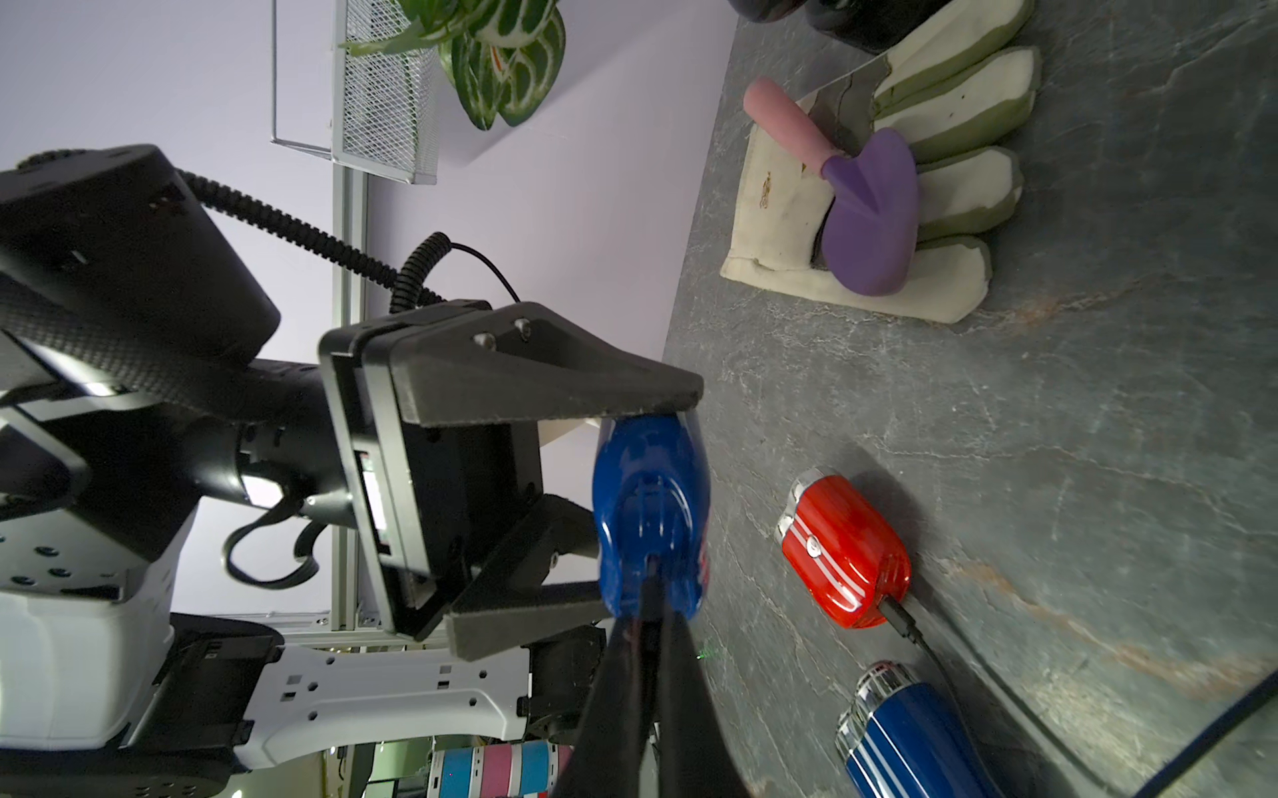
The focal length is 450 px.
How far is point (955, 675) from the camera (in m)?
0.19
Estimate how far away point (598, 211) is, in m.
0.55
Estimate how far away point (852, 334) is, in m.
0.27
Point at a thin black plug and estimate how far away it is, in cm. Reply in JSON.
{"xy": [650, 606], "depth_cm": 9.8}
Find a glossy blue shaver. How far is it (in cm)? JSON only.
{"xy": [650, 497], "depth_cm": 11.6}
